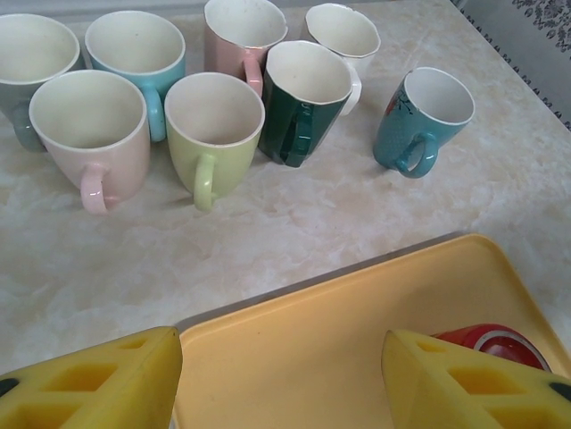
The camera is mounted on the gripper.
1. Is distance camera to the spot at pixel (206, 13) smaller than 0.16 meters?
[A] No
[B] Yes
A
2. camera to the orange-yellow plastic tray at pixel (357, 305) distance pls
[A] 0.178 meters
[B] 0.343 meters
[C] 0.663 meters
B
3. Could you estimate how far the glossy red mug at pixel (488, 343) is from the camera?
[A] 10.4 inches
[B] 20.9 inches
A
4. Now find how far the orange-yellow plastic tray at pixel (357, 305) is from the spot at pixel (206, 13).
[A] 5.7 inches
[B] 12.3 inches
B
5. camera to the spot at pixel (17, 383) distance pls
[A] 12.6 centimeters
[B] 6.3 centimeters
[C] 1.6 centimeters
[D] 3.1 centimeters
B
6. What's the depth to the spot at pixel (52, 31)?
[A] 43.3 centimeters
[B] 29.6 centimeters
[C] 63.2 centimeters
B
